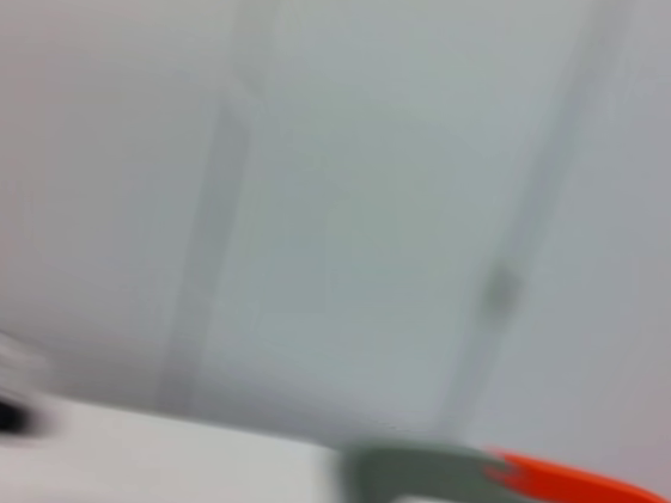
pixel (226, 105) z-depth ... 24.9 inches.
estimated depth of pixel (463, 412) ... 29.7 inches.
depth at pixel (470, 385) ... 29.2 inches.
